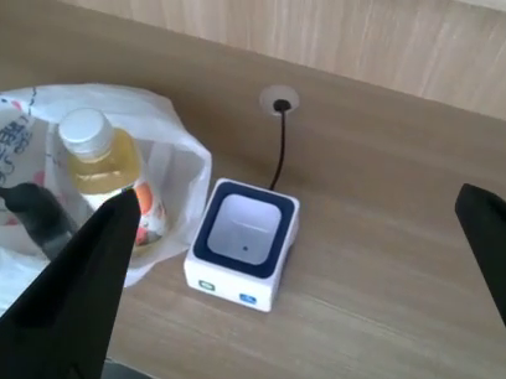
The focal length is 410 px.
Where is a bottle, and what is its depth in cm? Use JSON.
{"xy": [107, 161], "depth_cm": 34.3}
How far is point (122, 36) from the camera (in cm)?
65.6
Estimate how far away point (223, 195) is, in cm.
43.2
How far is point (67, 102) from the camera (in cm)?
45.8
